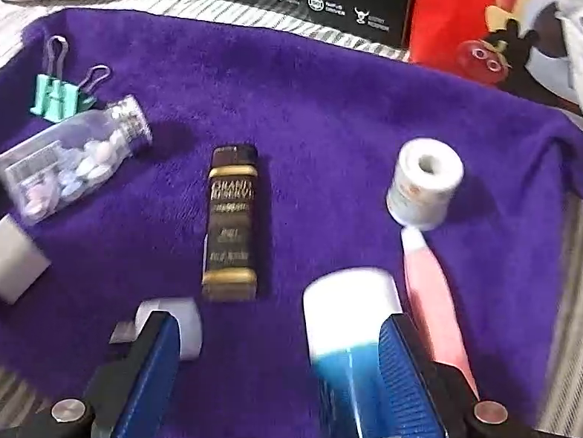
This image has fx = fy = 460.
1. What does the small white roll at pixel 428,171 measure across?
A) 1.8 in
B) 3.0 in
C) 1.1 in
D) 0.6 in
C)
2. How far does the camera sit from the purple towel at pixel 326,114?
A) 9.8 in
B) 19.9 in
A)
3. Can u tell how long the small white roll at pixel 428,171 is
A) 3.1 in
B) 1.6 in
B)
